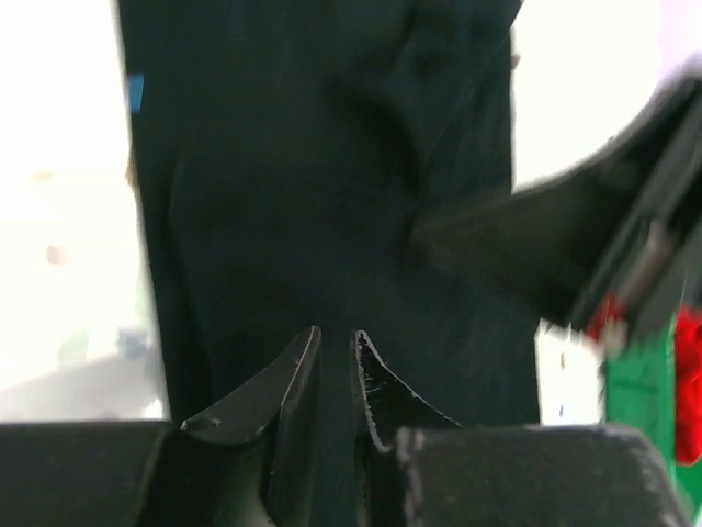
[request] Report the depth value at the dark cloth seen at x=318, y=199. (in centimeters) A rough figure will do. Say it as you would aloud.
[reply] Twenty centimetres.
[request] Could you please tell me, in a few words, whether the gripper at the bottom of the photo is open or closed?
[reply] Slightly open.
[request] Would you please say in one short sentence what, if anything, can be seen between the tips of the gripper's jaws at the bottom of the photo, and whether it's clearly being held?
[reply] Dark fabric is visible between the tips, but it isn't clearly being held.
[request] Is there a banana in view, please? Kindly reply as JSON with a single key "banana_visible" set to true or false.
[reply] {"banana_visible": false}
